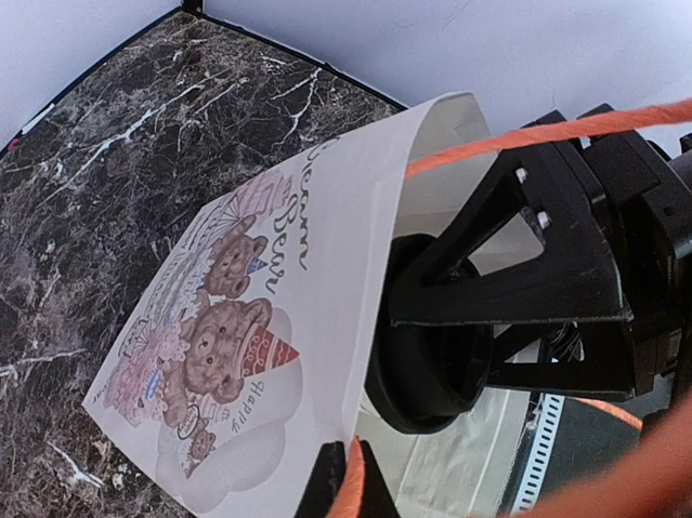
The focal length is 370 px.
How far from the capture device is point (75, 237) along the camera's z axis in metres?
0.334

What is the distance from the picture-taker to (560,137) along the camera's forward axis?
0.316 ft

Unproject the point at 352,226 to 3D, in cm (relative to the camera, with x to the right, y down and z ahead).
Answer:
(0.2, -1.1, 12.6)

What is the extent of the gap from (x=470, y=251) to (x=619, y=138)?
0.064 meters

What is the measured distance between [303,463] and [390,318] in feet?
0.192

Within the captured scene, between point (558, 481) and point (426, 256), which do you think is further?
point (558, 481)

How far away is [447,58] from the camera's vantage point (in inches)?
20.34

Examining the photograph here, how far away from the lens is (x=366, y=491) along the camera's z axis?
66 mm

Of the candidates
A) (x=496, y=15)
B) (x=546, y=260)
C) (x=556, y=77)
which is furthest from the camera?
(x=556, y=77)

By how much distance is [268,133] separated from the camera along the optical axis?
18.10 inches

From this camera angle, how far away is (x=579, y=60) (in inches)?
16.26

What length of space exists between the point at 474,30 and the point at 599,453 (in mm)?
660

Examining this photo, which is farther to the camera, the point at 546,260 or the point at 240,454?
the point at 240,454

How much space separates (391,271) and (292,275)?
0.038 m

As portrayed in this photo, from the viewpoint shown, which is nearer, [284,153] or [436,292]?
[436,292]

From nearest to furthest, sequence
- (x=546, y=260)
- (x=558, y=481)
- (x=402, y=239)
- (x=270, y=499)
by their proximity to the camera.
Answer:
1. (x=546, y=260)
2. (x=270, y=499)
3. (x=402, y=239)
4. (x=558, y=481)

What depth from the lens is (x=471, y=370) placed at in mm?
149

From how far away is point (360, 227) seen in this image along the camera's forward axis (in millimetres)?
122

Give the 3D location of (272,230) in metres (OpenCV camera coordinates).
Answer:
(-0.034, -0.013, 0.171)

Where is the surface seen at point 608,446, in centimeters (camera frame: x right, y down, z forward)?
(40.9, 28.9, 42.6)

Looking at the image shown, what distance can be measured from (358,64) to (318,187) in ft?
1.757

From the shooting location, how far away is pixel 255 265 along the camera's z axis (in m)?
0.169

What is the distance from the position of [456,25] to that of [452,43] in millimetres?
33
